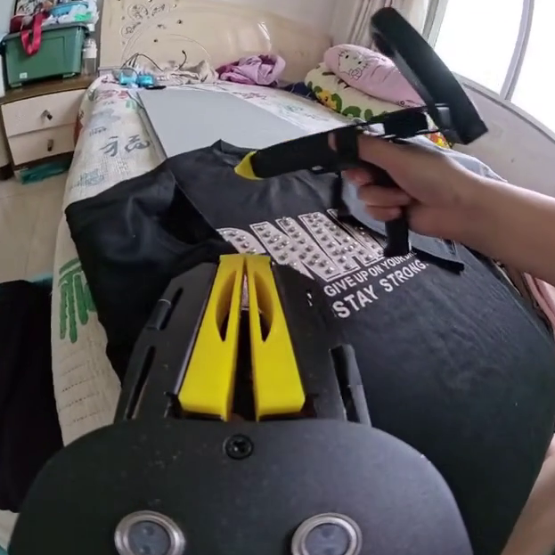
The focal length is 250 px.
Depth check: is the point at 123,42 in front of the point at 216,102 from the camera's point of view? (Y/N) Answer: N
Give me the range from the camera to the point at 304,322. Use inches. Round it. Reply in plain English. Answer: The camera sees the point at 304,322 at a depth of 3 inches.
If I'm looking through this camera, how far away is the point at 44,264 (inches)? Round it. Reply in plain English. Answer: Along the camera's viewing axis, the point at 44,264 is 26 inches out.
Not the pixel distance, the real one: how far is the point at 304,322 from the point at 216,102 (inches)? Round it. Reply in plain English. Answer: The segment joining the point at 304,322 and the point at 216,102 has a length of 40 inches.
